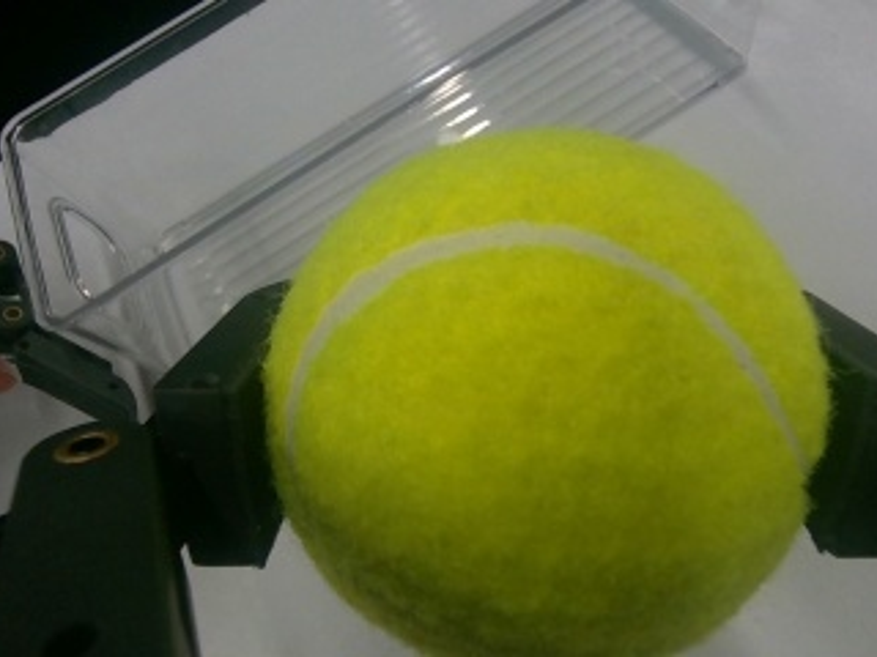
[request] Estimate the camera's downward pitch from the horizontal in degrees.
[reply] ~60 degrees
